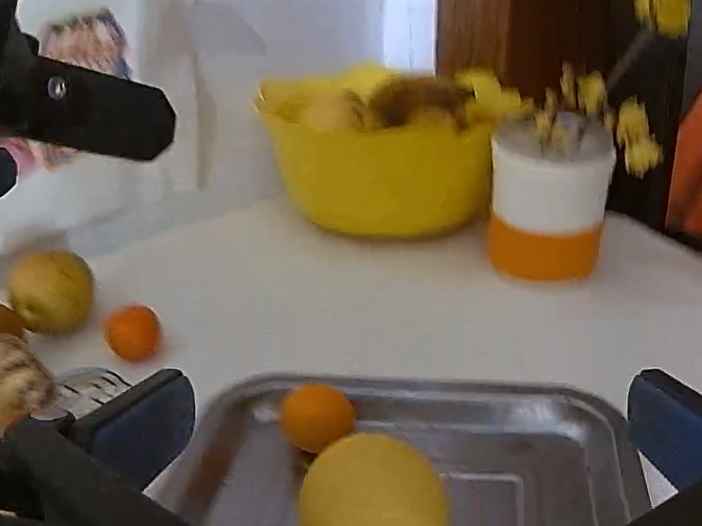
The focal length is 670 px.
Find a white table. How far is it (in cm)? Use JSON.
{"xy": [368, 305], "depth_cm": 43.0}
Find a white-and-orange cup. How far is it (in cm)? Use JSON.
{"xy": [548, 215], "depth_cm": 42.8}
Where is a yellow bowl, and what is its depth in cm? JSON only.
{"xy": [382, 174], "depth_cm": 46.1}
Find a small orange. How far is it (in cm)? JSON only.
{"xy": [316, 414], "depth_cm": 28.9}
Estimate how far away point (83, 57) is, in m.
0.418
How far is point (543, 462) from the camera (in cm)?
29.0
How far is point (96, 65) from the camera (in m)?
0.428
